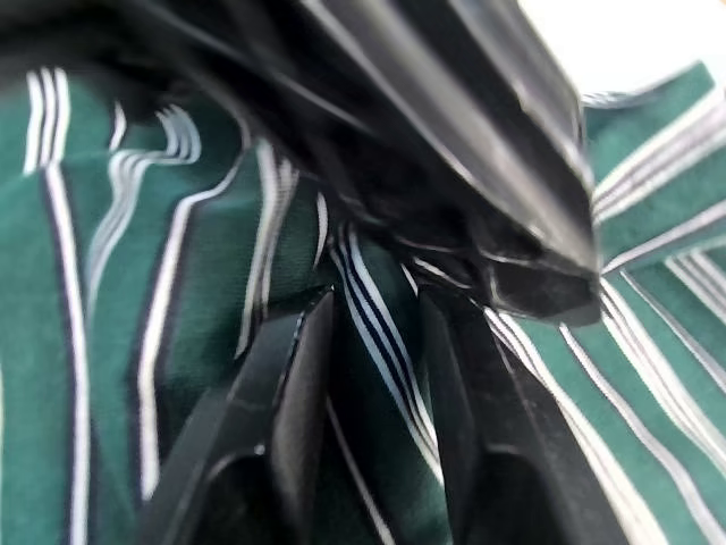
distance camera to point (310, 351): 0.069 m
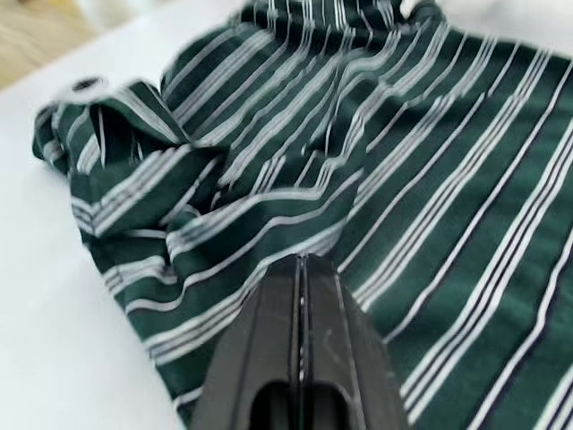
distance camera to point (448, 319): 0.112 m
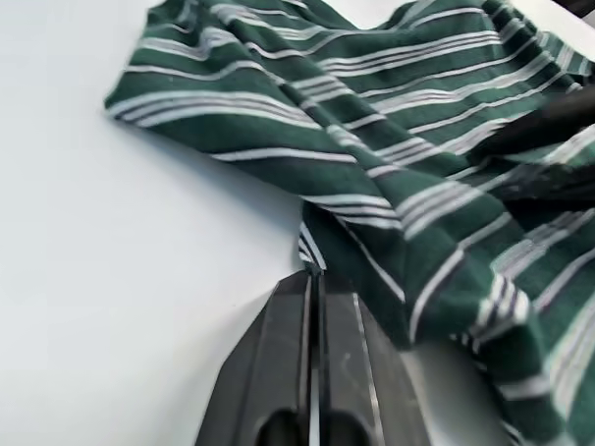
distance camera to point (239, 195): 0.121 m
